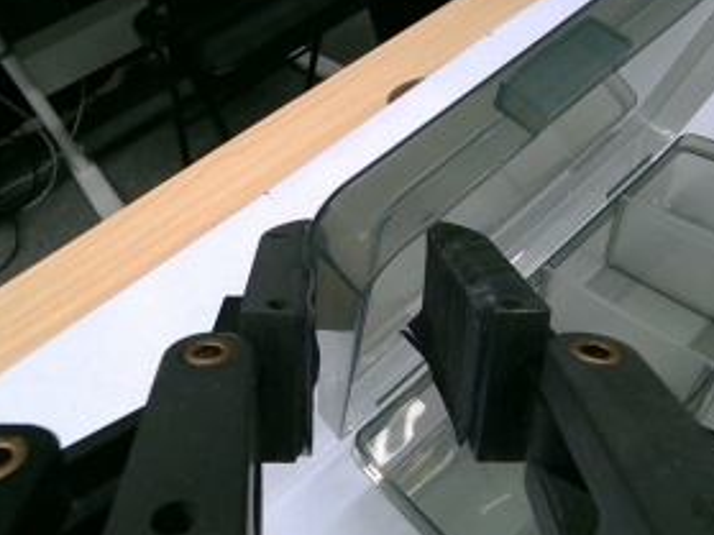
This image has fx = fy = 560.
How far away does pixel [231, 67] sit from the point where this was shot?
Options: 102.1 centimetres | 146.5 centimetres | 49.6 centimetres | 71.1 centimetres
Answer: 102.1 centimetres
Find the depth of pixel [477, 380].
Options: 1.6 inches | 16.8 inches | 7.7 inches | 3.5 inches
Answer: 3.5 inches
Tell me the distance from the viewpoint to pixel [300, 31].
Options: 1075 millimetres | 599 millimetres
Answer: 1075 millimetres
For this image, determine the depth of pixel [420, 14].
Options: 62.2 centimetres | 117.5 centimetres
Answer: 117.5 centimetres
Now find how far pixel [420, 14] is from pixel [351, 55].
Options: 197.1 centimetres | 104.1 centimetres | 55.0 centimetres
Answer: 55.0 centimetres
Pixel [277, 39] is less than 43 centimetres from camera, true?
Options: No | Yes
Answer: No
